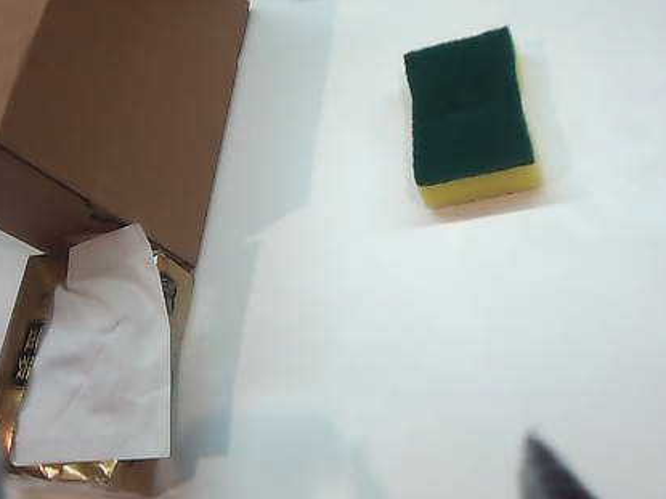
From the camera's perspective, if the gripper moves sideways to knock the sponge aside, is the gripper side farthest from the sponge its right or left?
left
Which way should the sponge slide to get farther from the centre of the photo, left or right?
right
